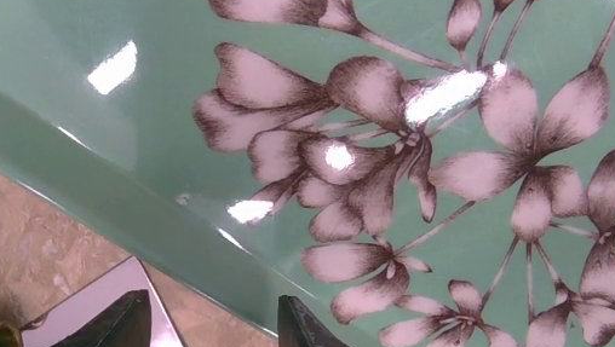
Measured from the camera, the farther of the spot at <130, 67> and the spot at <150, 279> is the spot at <150, 279>.
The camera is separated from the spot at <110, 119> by 0.136 metres.
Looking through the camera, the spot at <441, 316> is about 0.179 metres away.
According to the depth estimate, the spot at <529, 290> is 0.177 metres from the camera.
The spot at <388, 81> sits 0.141 metres from the camera.
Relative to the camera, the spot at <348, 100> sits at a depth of 0.141 metres.
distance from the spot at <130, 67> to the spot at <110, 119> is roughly 0.016 metres
